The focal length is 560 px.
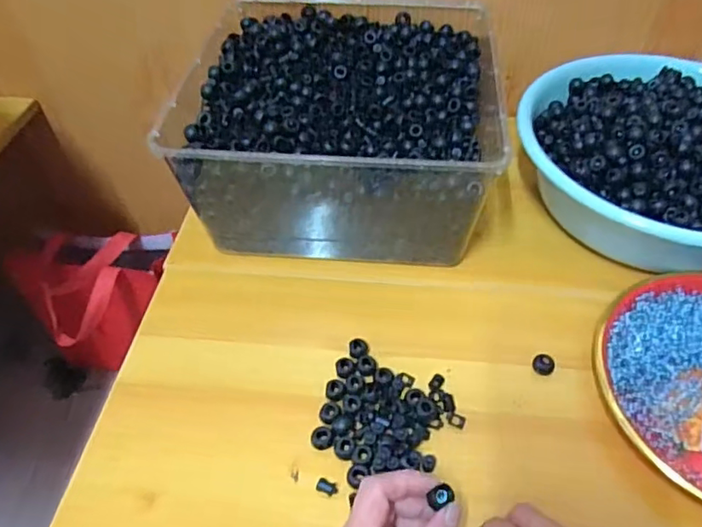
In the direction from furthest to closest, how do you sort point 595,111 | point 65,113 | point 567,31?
point 65,113 > point 567,31 > point 595,111

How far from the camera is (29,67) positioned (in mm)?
764

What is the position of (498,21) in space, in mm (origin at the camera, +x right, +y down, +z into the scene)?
(172, -280, 643)

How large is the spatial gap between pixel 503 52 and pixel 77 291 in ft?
2.125

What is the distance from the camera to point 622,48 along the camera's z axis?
638 mm

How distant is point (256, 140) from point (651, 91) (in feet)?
1.353

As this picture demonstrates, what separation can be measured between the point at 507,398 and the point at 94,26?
725 millimetres

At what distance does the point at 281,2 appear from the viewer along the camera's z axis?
0.629 m

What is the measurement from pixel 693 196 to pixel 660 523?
10.66 inches

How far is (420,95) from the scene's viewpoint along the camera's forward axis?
0.591 m

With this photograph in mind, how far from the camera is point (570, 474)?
41.8 centimetres

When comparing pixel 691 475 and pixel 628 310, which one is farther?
pixel 628 310

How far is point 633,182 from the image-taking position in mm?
507

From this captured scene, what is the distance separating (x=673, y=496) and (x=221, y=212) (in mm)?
423

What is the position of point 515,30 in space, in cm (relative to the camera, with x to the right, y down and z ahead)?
(19.3, -27.3, 64.8)

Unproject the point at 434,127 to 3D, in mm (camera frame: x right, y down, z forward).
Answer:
(86, -141, 579)

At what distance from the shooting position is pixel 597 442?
1.405ft

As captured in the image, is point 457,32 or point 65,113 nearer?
point 457,32

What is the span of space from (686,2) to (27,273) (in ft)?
3.259

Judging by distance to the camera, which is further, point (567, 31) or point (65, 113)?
point (65, 113)

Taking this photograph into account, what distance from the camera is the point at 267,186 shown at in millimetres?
493

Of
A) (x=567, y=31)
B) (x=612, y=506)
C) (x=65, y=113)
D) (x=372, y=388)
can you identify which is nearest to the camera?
(x=612, y=506)

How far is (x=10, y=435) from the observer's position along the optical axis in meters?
0.987
